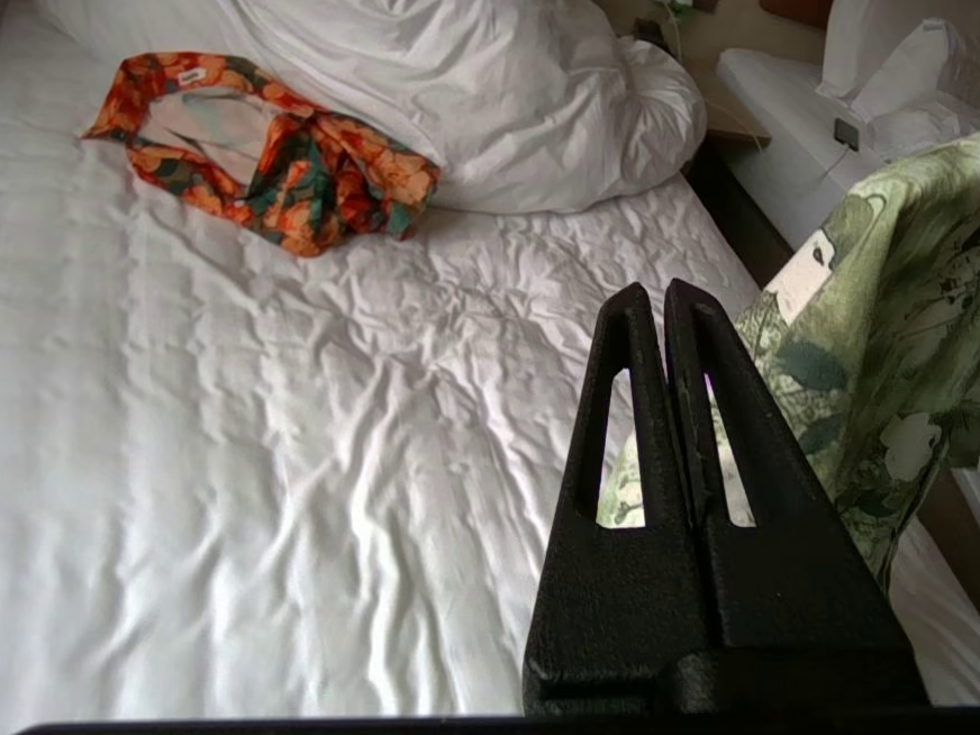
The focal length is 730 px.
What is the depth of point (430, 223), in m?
1.099
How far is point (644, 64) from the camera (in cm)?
152.5
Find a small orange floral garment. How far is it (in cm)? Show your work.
Location: (339, 185)
Endpoints: (115, 78), (409, 232)
Size in pixels = √((409 − 115)² + (232 − 78)²) = 332 px
Real size ≈ 44.4 cm
Distance from the camera = focal length × real size ÷ size in pixels = 730 × 44.4 ÷ 332 = 97.6 cm
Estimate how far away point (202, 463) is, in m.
0.695
